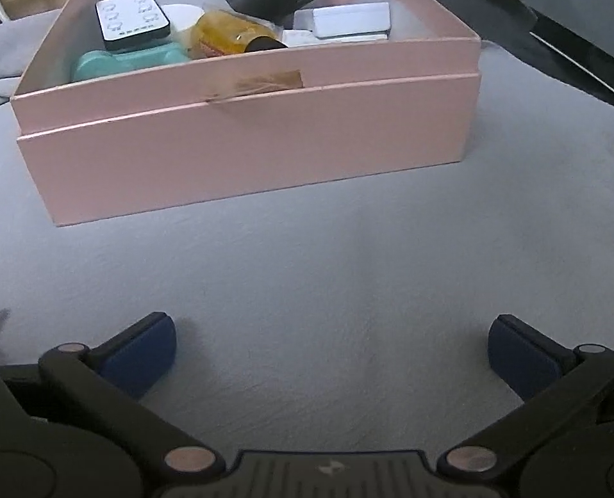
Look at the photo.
Compare the depth of the spot at (x=409, y=98) and the spot at (x=12, y=87). Which is farther? the spot at (x=12, y=87)
Which one is more in the foreground, the spot at (x=487, y=248) or the spot at (x=237, y=408)? the spot at (x=237, y=408)
Find the real distance, not the image one, between the spot at (x=147, y=109) and the spot at (x=113, y=61). 0.059 m
how far is the spot at (x=487, y=248) from the spot at (x=12, y=87) in real life 0.334 m
In terms of distance to the camera, which is greater: the spot at (x=113, y=61) or the spot at (x=147, y=109)? the spot at (x=113, y=61)
